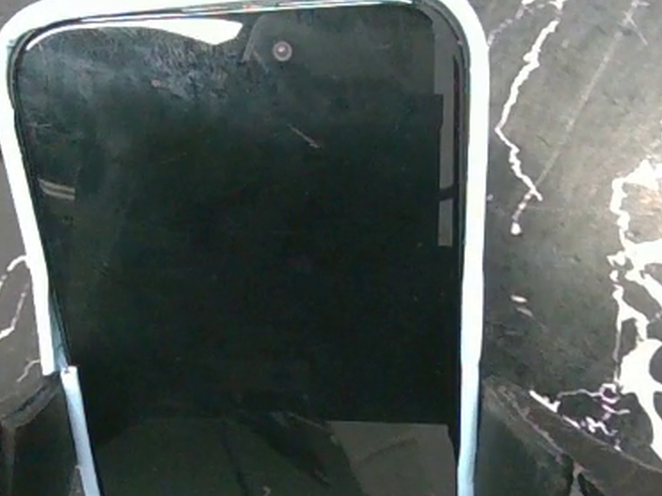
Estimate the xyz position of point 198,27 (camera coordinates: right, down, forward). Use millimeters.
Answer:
(-19, -32, 115)

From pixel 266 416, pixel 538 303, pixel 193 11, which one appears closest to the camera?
pixel 193 11

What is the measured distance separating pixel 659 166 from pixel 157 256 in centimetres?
12.1

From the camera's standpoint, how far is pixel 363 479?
0.461 ft

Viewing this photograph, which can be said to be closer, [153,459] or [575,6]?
[153,459]

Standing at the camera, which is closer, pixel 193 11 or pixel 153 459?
pixel 193 11

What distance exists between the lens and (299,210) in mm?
123

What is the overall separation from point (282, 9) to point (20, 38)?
39 millimetres

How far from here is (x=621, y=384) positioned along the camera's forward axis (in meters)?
0.183

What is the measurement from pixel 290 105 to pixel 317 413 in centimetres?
5.4

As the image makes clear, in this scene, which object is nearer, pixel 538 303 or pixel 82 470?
pixel 82 470

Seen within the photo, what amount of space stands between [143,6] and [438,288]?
63 mm

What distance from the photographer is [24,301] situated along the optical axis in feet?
0.849

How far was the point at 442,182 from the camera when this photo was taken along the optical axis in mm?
121

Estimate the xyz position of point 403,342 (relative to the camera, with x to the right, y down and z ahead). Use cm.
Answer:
(1.2, 1.6, 13.1)

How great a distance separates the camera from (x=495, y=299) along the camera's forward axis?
0.196 meters

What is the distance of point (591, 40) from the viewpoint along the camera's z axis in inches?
7.52

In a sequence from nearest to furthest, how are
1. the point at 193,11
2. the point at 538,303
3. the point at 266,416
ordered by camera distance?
the point at 193,11, the point at 266,416, the point at 538,303

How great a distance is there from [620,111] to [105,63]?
0.125 meters

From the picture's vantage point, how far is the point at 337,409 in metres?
0.135

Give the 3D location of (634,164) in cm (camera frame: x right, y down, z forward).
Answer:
(7.2, -2.0, 18.5)

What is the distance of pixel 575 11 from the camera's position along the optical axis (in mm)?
193
